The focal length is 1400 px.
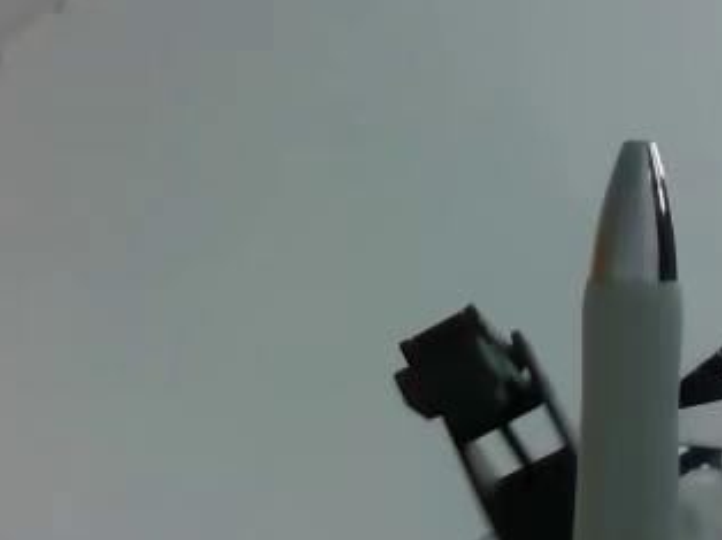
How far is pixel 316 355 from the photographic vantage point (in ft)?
2.652

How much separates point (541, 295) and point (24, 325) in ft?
0.990

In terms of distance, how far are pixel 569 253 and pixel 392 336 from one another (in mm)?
110

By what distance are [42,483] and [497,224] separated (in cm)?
30.5

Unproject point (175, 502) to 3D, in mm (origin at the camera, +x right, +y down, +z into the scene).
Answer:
(-108, 136, 807)

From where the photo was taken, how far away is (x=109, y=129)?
81.9cm

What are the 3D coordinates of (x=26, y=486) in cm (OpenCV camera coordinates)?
(-19.7, 12.8, 81.1)

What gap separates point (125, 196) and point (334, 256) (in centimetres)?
12.8

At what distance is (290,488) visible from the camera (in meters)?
0.806

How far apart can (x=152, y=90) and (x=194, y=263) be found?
10.4cm

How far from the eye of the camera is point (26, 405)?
81.3 cm

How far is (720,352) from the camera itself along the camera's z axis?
2.142 metres

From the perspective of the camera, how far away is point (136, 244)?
81.5cm

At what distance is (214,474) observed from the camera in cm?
80.7

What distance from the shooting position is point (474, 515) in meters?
0.804

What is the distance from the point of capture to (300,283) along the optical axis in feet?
2.657

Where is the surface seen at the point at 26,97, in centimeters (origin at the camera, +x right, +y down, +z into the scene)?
(-19.8, -10.3, 82.2)

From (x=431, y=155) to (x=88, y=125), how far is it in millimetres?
202
